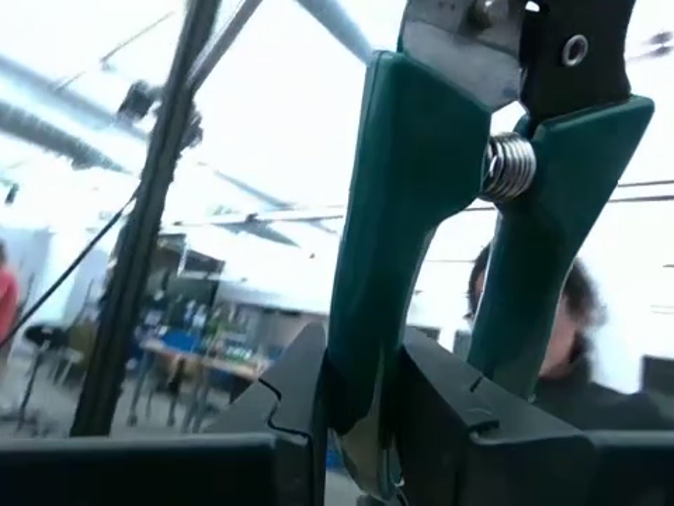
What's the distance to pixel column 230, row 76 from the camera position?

12.3 feet

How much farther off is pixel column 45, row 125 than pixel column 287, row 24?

3.0 feet

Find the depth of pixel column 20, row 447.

0.1 feet

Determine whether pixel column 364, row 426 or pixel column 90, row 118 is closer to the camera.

Pixel column 364, row 426

